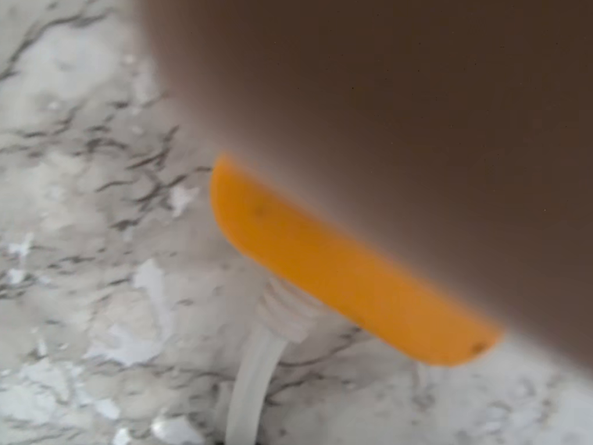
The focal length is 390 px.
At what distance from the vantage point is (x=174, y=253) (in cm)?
8.7

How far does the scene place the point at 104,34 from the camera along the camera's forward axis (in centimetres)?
8.0

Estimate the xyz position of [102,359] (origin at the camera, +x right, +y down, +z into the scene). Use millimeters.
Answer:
(-48, 31, 88)

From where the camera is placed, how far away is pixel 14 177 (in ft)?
0.267

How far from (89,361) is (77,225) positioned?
0.105ft

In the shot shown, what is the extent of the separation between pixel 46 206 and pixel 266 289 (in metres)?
0.054

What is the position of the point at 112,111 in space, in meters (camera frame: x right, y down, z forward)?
(-0.041, -0.023, 0.082)

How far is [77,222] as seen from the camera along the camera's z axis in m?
0.084

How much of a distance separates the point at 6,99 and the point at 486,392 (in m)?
0.126

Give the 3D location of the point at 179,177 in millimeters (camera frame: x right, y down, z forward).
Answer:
(-26, -9, 85)

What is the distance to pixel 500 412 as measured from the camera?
3.82 inches

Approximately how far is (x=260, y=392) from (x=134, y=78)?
0.072 m

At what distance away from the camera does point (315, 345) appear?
9.2 cm

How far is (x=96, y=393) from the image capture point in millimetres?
89

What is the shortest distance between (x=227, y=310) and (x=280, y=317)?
0.49 inches

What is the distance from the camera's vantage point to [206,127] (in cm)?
8.3

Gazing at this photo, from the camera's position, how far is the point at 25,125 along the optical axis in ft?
0.264

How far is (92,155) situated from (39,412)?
6.4 centimetres
